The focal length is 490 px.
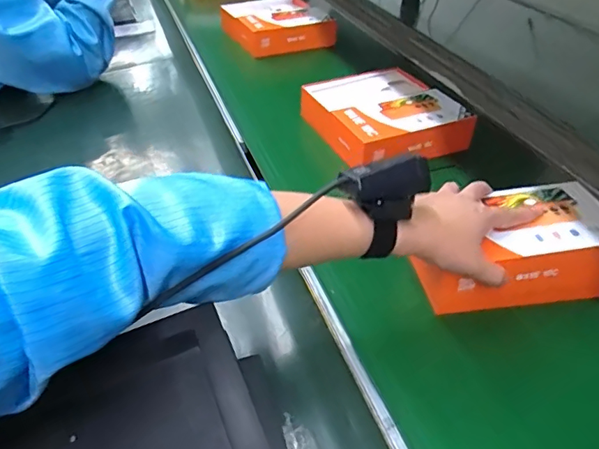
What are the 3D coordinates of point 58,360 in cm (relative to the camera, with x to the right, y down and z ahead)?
(-13.0, 7.3, 26.6)

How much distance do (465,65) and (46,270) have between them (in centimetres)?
89.3

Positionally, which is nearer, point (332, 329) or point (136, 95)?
point (332, 329)

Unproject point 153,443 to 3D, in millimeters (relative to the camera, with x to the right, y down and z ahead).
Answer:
(-93, 139, 317)

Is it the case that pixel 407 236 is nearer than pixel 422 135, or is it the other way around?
pixel 407 236

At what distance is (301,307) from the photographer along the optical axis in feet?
1.574

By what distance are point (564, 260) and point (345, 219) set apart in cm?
23.7

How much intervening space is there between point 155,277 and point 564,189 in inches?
17.13

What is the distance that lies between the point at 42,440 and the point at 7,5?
0.687 m

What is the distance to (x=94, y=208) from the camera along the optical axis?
30.5 centimetres

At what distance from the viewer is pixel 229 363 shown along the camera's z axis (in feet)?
1.108

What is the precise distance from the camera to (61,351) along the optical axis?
26.6cm

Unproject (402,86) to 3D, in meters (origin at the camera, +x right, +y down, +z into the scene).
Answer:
(0.168, -0.226, 0.787)

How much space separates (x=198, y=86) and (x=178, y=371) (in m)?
0.658

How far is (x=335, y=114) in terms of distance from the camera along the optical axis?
0.692m

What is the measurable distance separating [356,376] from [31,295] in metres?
0.283

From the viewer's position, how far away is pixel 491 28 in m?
1.800

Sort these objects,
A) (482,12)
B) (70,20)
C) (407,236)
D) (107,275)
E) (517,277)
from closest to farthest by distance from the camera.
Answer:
1. (107,275)
2. (407,236)
3. (517,277)
4. (70,20)
5. (482,12)

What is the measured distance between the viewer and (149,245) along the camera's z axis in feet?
1.011

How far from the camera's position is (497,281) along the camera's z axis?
0.437 metres

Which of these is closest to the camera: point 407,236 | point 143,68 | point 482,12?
point 407,236

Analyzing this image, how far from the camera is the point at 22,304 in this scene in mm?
246

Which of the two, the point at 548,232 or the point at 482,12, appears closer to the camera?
the point at 548,232
